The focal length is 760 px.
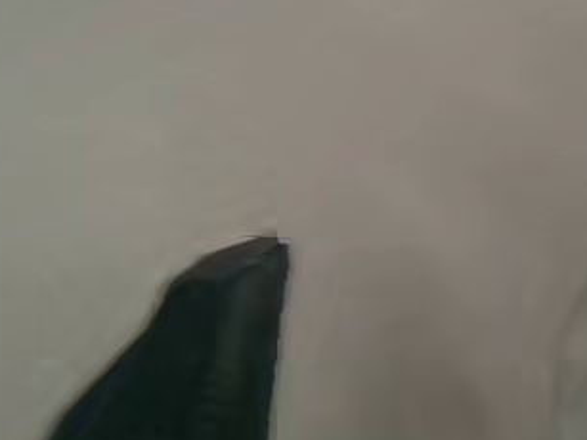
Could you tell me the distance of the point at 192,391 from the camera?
67 mm

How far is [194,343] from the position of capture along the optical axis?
0.239 feet

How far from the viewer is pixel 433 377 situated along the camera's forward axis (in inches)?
4.67

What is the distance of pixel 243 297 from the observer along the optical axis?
0.264ft

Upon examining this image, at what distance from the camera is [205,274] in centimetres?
8.3
